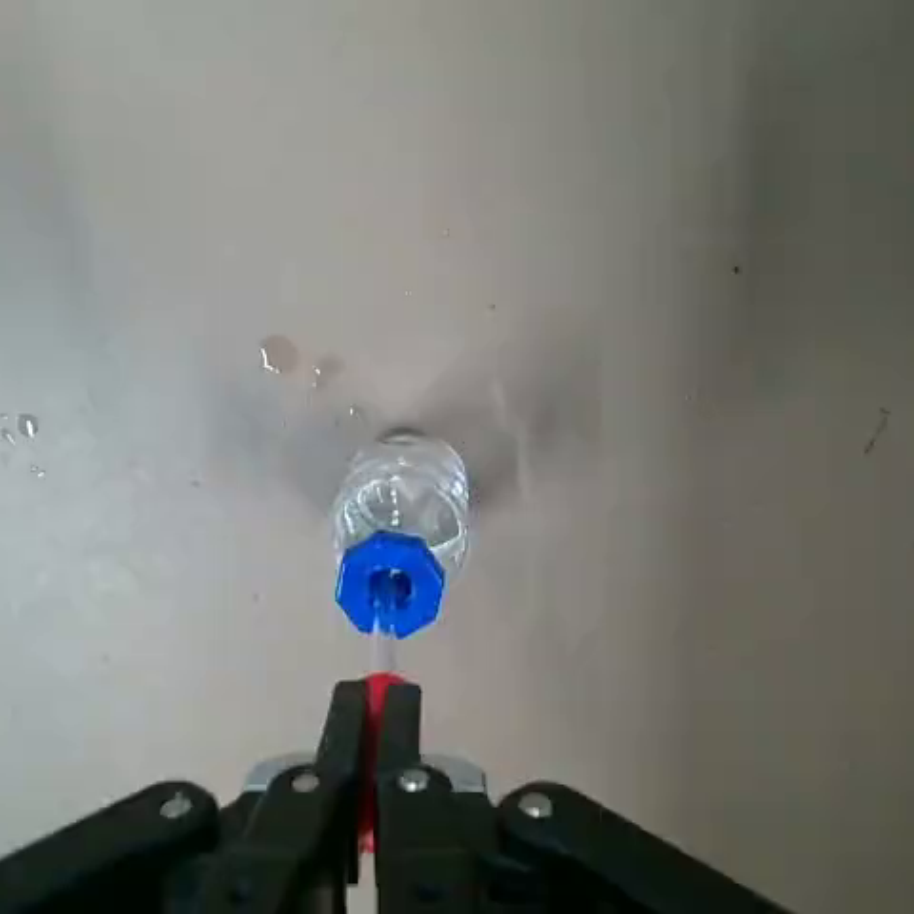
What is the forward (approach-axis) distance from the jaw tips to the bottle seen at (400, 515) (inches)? 4.3in
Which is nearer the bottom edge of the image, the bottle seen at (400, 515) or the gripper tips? the gripper tips
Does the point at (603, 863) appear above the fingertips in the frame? nope
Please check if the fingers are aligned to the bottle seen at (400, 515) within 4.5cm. yep
